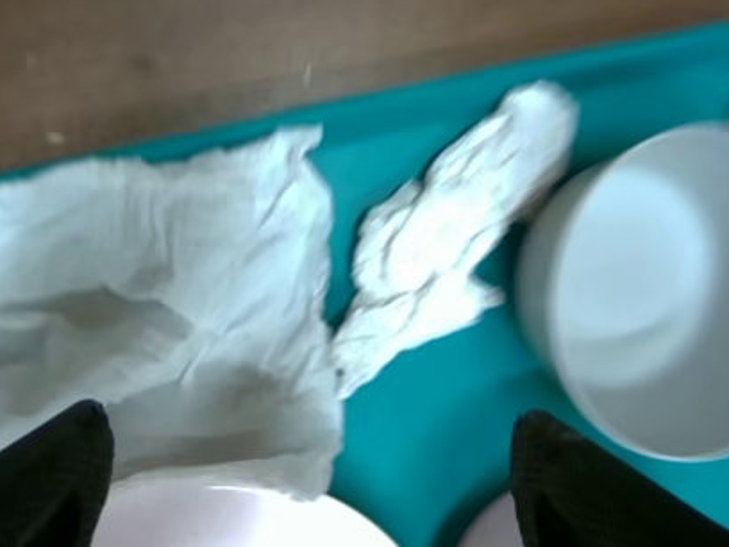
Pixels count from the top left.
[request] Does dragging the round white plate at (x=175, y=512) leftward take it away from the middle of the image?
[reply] yes
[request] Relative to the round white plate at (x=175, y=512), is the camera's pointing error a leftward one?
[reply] no
